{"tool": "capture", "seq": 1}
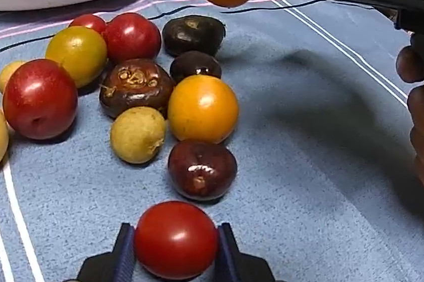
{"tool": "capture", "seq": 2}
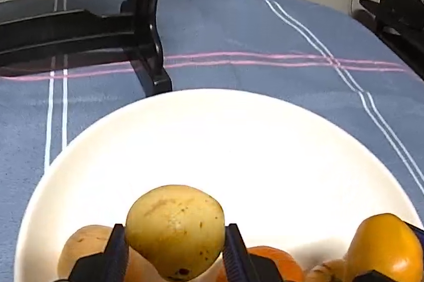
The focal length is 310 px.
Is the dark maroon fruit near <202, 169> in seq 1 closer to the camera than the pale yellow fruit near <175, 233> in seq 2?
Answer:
No.
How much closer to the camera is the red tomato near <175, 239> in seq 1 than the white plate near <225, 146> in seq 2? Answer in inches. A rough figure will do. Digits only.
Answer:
4
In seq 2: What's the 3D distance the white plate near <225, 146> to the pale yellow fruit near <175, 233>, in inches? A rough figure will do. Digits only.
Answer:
5
